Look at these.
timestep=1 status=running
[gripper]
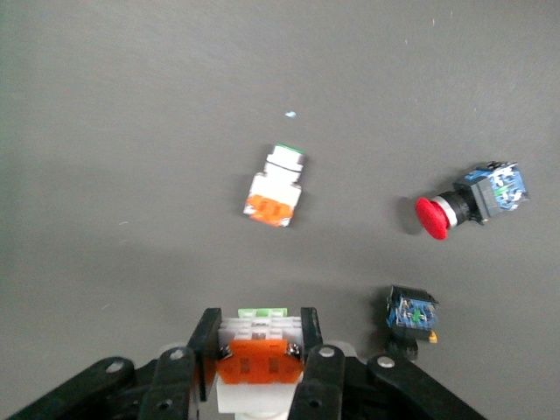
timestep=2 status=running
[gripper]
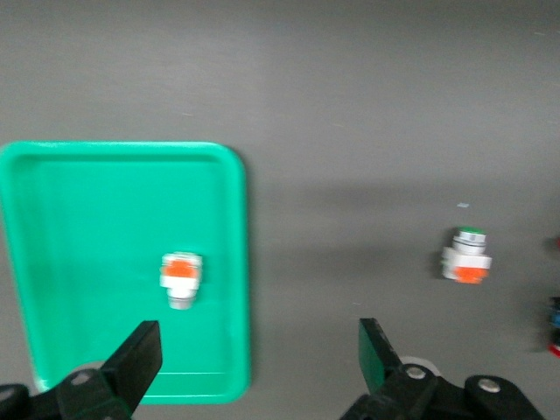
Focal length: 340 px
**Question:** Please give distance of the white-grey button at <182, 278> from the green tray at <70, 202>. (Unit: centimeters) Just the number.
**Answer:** 16.0

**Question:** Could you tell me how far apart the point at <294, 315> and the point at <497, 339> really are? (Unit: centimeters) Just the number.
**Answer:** 27.6

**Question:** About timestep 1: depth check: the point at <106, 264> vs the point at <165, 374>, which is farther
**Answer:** point at <106, 264>

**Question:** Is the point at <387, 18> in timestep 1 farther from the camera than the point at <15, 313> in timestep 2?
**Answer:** no

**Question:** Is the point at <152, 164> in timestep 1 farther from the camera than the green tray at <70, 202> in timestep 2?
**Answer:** no

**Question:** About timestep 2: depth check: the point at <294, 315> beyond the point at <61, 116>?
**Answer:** yes

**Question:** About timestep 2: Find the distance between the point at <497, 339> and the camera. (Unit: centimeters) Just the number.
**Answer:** 45.1

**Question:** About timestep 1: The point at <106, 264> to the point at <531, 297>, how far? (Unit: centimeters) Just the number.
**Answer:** 39.8

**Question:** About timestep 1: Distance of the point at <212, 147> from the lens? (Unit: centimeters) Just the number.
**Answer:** 28.8

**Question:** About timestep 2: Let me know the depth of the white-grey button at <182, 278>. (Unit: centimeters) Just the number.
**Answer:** 38.8

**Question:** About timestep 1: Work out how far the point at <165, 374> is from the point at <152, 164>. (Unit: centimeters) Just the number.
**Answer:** 22.2

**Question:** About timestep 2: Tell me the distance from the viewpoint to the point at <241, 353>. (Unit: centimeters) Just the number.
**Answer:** 42.0

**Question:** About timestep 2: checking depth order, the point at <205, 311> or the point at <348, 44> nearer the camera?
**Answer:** point at <348, 44>

